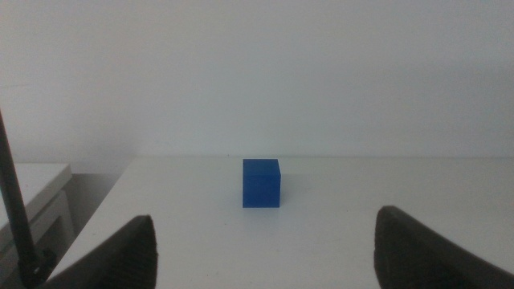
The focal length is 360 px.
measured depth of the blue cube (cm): 48
